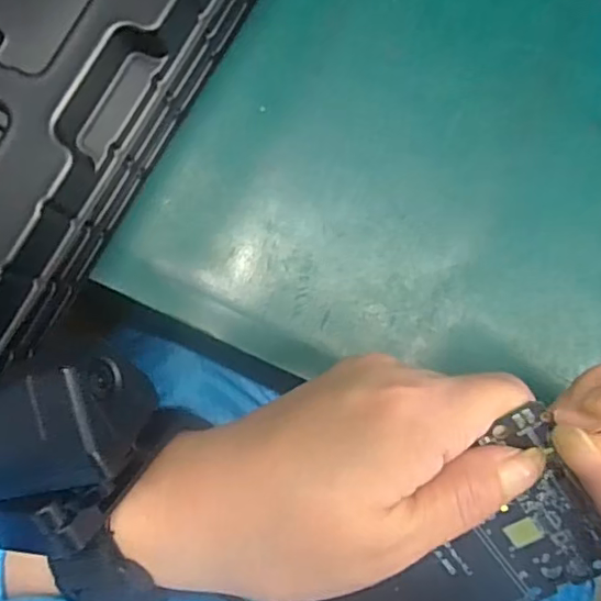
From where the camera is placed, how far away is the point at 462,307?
257 millimetres

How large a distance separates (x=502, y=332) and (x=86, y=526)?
176 mm

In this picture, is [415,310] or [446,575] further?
[415,310]

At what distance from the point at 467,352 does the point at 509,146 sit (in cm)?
8.9

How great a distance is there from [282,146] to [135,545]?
16.4 cm

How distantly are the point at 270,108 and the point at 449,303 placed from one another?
112 mm

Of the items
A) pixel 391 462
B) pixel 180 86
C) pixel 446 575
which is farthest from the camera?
pixel 180 86

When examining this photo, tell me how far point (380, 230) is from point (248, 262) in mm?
57

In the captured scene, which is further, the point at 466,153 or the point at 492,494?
the point at 466,153

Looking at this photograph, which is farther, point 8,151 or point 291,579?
point 8,151

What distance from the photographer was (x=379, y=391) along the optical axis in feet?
0.56

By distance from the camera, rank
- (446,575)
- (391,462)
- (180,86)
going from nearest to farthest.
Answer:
(391,462)
(446,575)
(180,86)

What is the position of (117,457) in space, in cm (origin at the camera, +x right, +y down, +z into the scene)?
(-4.6, 3.9, 15.5)

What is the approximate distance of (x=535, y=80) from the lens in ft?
0.86

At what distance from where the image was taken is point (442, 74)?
26.2 cm

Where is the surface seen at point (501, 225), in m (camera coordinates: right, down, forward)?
(0.085, -0.032, 0.259)

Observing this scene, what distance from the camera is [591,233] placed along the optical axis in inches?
10.24

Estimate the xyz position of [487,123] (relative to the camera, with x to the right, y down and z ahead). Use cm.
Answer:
(8.0, -7.6, 26.1)

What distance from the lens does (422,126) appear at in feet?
0.86

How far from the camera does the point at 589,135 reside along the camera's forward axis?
0.858 feet

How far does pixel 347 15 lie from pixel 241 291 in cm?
12.7

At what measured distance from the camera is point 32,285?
0.22 metres

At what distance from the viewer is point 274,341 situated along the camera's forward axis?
0.26m
